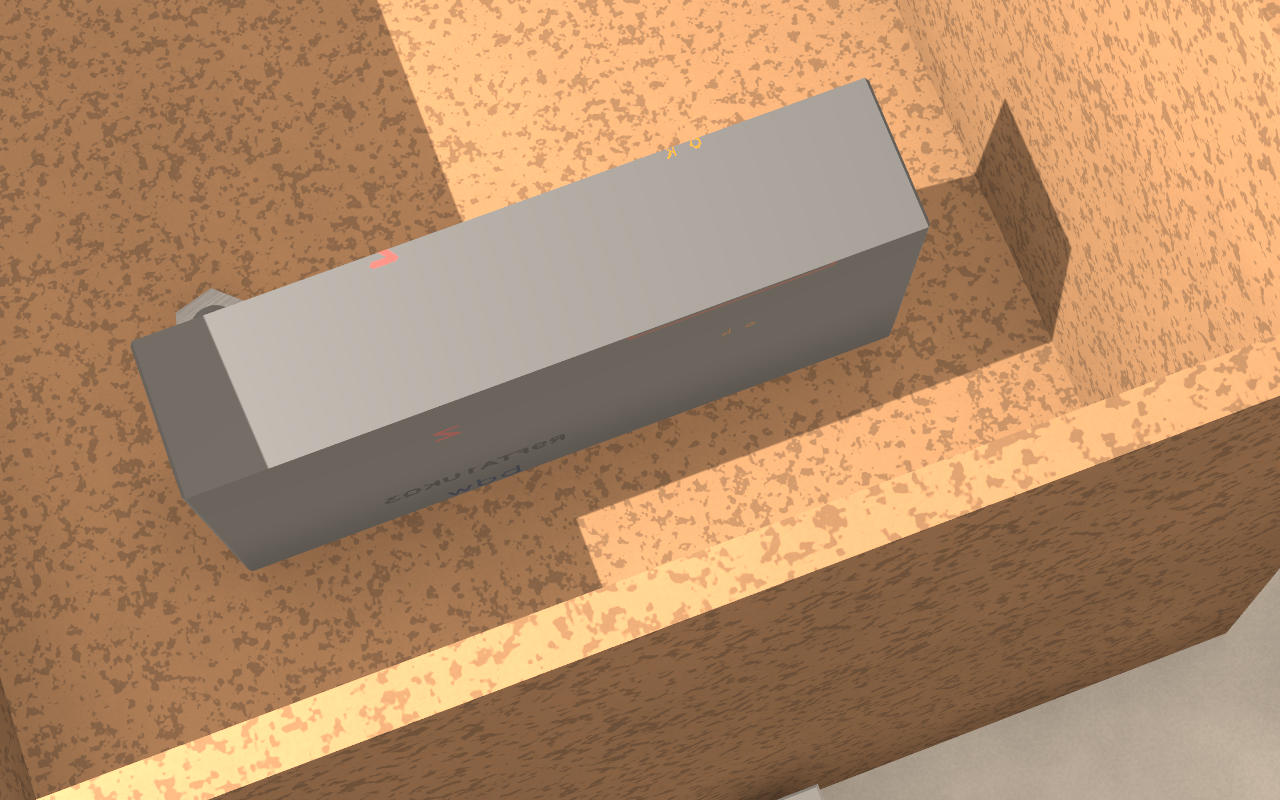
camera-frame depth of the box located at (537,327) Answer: About 21.0 inches.
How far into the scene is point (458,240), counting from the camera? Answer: Roughly 21.2 inches.
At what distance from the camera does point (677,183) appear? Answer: Its depth is about 21.3 inches.
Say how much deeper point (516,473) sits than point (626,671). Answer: Roughly 8.6 inches.
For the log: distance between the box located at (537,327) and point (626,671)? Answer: Estimated: 5.8 inches.
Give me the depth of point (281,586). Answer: Its depth is about 24.1 inches.
